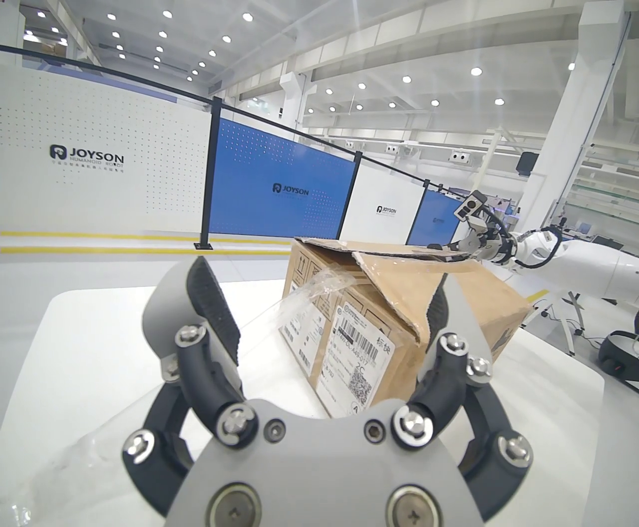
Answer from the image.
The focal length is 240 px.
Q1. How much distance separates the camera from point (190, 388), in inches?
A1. 2.6 inches

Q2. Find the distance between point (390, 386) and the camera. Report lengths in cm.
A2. 20.2 centimetres

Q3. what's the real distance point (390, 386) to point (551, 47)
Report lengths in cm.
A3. 654.1 centimetres

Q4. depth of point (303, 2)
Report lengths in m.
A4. 4.251 metres

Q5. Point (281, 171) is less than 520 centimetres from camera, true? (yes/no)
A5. yes

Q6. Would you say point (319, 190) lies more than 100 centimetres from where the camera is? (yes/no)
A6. yes

